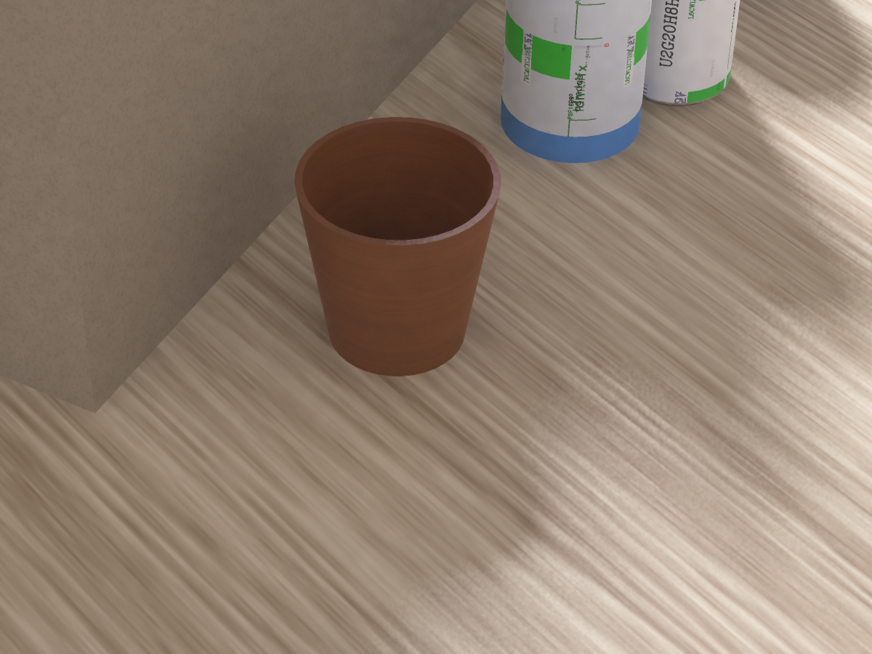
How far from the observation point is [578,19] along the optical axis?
3.177 ft

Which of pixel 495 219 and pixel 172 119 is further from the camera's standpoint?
pixel 495 219

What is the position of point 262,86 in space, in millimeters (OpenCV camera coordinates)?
(-72, -100, 934)

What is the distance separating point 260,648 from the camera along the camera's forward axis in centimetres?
80.7

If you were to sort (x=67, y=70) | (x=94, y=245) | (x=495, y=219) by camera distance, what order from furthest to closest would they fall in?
(x=495, y=219) > (x=94, y=245) > (x=67, y=70)

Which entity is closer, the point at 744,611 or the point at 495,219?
the point at 744,611

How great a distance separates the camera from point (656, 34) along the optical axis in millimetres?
1026

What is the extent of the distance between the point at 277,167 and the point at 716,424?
0.734 feet

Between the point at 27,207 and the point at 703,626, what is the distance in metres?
0.29

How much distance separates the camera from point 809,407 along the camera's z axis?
2.966 ft

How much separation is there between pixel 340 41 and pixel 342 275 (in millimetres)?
155

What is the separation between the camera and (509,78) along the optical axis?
1013mm

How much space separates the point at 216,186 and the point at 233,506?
143 mm

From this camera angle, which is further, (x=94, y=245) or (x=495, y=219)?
(x=495, y=219)

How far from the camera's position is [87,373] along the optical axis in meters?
0.88

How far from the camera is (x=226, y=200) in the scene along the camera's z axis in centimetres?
93.8

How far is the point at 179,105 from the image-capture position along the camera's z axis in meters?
0.87

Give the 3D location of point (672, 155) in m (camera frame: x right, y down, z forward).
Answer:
(0.108, -0.078, 1.026)

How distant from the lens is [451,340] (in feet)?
2.99

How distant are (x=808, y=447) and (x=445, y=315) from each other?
0.15 meters

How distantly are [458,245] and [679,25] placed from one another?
21.3cm

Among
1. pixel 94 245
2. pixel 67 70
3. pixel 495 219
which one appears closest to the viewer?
pixel 67 70

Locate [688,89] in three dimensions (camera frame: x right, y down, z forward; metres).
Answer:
(0.117, -0.110, 1.042)
